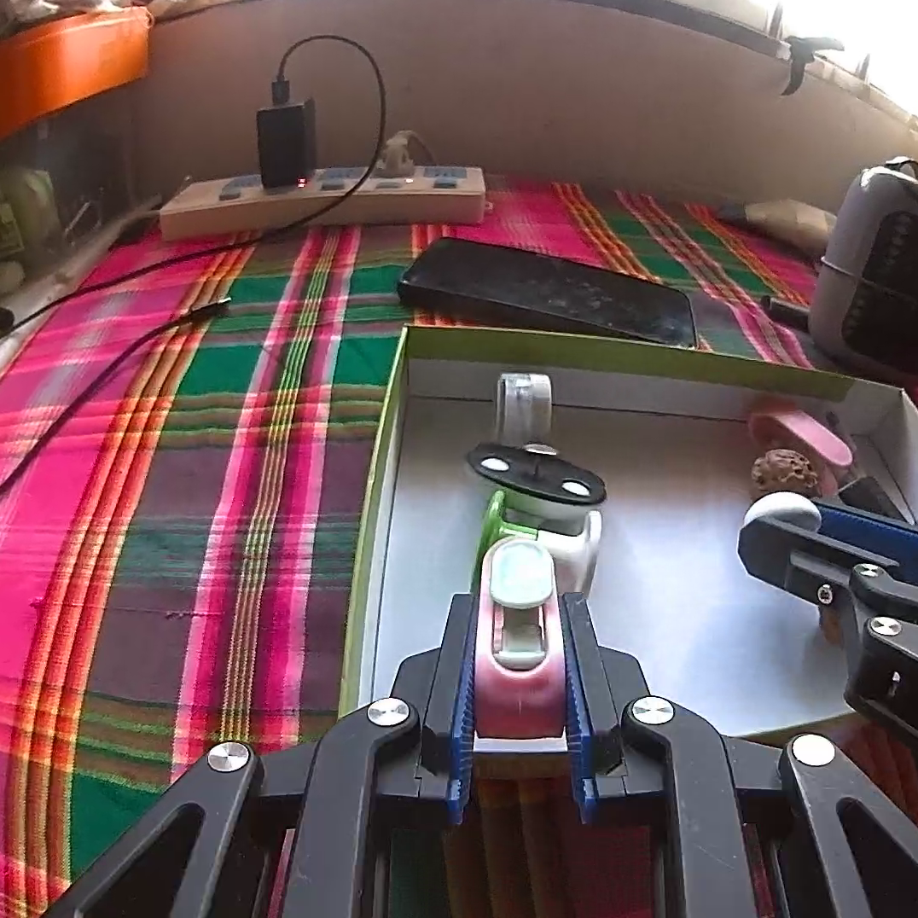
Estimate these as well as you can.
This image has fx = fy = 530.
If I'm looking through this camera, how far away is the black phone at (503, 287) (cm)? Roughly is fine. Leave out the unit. 27
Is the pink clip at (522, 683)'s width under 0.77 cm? nope
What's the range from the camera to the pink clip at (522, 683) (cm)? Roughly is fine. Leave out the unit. 10
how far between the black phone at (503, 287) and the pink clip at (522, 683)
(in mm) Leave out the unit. 223
